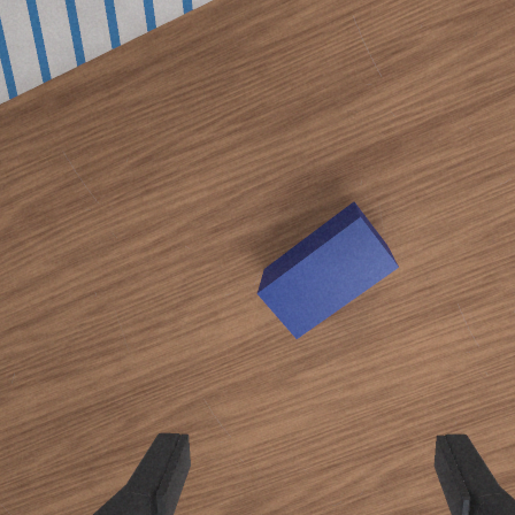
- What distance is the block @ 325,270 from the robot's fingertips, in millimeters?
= 107
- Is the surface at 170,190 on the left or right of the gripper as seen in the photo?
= left
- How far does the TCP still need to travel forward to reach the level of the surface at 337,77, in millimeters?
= 139
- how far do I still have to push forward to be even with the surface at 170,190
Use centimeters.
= 14.2
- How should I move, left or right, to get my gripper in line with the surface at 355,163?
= right
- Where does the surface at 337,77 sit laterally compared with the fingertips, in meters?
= right: 0.013
